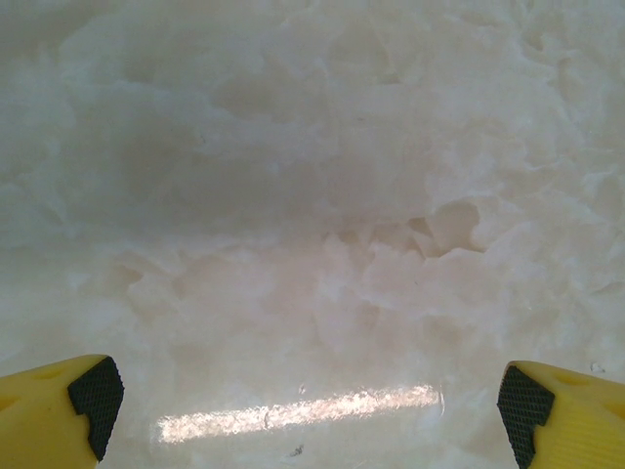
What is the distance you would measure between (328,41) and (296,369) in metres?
0.15

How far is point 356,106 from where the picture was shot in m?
0.17

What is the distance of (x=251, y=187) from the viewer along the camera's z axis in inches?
6.48

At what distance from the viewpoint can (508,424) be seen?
0.09 metres

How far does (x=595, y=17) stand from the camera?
0.21m

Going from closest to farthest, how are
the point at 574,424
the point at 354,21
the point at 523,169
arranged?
the point at 574,424 → the point at 354,21 → the point at 523,169

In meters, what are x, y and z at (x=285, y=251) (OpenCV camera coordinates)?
(-0.009, 0.006, 0.170)

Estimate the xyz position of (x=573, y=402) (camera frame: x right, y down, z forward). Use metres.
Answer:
(0.049, 0.030, 0.070)

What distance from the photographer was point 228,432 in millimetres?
167

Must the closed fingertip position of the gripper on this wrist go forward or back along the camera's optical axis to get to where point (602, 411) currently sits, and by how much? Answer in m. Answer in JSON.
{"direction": "back", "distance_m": 0.027}

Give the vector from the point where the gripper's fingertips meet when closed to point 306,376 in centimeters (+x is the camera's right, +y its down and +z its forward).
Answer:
(-0.1, 2.9, 8.1)

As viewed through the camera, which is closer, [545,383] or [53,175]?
[545,383]

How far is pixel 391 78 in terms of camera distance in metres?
0.18

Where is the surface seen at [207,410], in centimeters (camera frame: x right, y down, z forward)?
(-4.2, 7.4, 16.4)

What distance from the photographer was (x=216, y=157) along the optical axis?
0.16 meters

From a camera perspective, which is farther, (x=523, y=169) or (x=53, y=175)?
(x=523, y=169)

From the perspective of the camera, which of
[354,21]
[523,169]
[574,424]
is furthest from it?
[523,169]

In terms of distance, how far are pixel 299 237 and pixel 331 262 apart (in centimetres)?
1.9

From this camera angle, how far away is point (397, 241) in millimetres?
183

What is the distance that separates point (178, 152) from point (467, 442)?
200 mm

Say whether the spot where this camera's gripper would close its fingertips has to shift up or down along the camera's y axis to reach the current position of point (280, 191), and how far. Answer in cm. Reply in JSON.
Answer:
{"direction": "up", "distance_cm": 5.4}

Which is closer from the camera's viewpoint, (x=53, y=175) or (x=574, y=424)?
(x=574, y=424)

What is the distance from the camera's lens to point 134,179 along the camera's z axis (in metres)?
0.15

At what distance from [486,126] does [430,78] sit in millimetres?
39

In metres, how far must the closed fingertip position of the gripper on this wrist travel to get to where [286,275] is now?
0.08

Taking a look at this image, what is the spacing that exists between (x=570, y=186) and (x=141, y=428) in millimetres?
243

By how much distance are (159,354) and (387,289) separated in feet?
0.34
